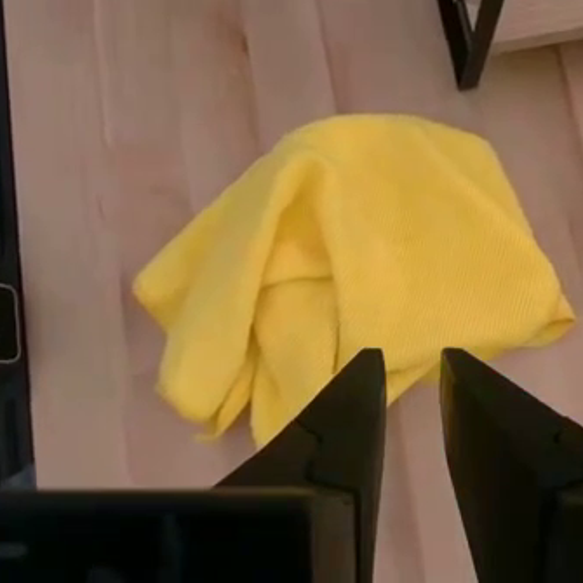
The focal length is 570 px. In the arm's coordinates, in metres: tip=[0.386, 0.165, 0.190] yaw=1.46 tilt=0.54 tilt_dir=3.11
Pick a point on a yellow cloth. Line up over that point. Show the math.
Yellow cloth: pixel (335, 261)
Going straight down, the gripper lands at: (405, 372)
Error right in the image ≈ -0.033 m
Error up in the image ≈ 0.053 m
Image right, in the arm's axes = (cos(yaw), sin(yaw)) = (cos(1.46), sin(1.46)) = (0.111, 0.994)
Image up, in the arm's axes = (-sin(yaw), cos(yaw)) = (-0.994, 0.111)
Move = error right × image right + error up × image up = -0.033 × (0.111, 0.994) + 0.053 × (-0.994, 0.111) = (-0.056, -0.027) m
Goal = tip + move = (0.386, 0.165) + (-0.056, -0.027) = (0.330, 0.138) m
Length of the move = √((-0.056)² + (-0.027)²) = 0.062 m
Lined up before moving (within 0.02 m)? 0.062 ≥ 0.02, so no
